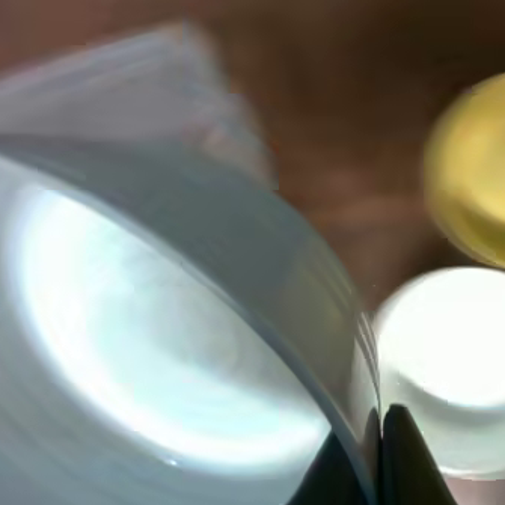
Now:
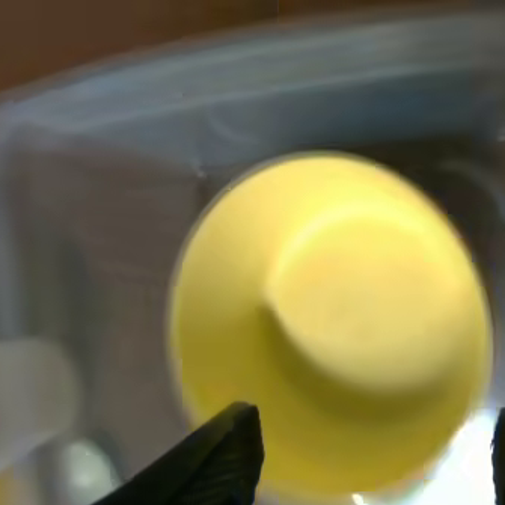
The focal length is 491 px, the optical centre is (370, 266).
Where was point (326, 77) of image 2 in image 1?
[134, 92]
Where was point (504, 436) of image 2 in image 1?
on the gripper
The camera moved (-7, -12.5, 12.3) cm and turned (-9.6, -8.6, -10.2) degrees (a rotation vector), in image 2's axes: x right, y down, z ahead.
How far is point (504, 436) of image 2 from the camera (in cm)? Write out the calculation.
In image 1: it moves with the camera, so can't triangulate
Depth by eye ≈ 8.7 cm
